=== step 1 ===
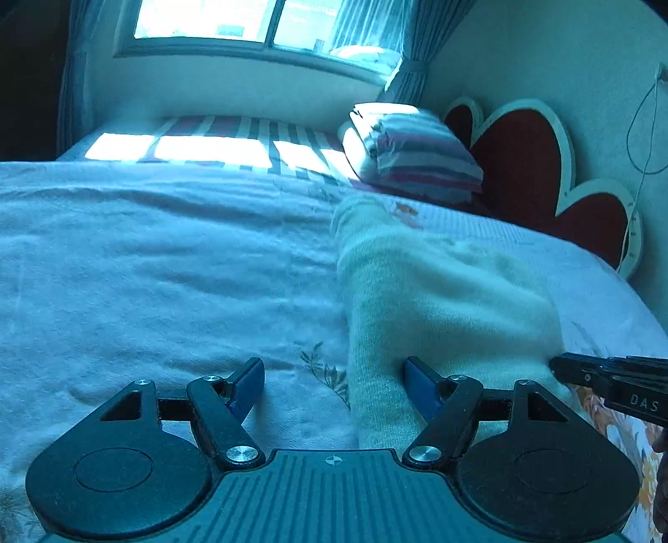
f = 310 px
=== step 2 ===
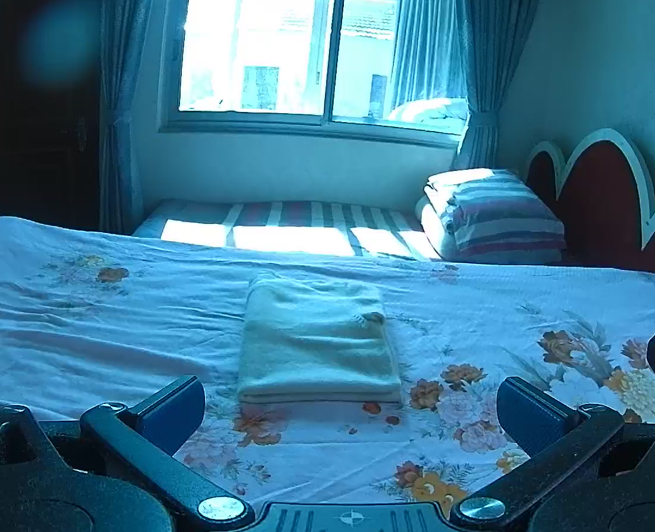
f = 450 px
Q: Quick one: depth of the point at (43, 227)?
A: 87 cm
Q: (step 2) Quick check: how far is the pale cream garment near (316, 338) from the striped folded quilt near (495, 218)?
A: 133 cm
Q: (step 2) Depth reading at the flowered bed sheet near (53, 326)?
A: 55 cm
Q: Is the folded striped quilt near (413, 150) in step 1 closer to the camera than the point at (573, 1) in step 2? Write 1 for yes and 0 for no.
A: 1
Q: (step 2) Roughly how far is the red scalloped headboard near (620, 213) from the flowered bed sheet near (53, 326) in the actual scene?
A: 179 cm
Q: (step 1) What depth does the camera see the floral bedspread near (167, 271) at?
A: 18 cm
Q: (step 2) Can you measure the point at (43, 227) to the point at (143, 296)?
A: 43 cm
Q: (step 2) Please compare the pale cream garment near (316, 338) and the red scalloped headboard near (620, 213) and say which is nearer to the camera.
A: the pale cream garment
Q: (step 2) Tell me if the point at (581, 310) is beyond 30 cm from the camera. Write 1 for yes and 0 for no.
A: 1
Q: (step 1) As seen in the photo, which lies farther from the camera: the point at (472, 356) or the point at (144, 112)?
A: the point at (144, 112)
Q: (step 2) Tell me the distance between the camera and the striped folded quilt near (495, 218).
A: 164 cm
